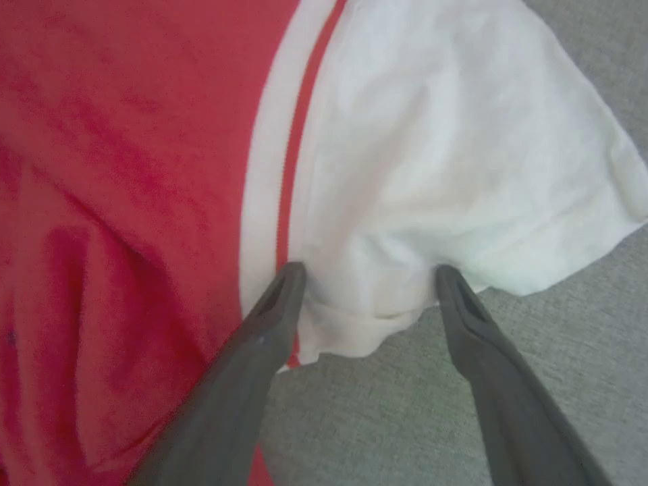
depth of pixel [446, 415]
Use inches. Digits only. 3.9
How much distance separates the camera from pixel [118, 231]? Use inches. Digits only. 4.1
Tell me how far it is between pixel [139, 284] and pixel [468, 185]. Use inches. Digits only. 4.1
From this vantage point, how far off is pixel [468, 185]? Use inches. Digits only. 3.6
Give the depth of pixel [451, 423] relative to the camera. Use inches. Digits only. 3.9
